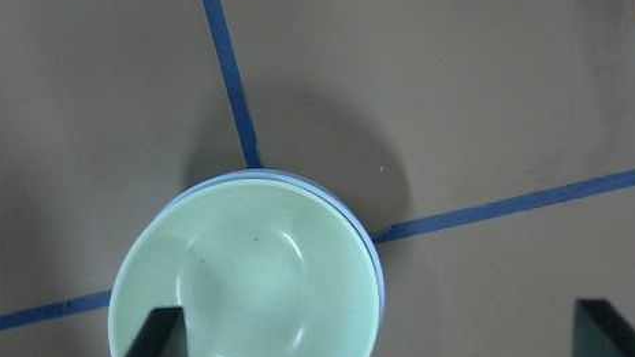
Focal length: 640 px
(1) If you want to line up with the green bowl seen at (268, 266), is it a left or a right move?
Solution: left
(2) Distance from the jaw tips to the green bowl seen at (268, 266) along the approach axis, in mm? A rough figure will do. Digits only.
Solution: 215
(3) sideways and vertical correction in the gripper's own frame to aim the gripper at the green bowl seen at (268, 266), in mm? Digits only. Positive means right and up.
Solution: (-48, -73)
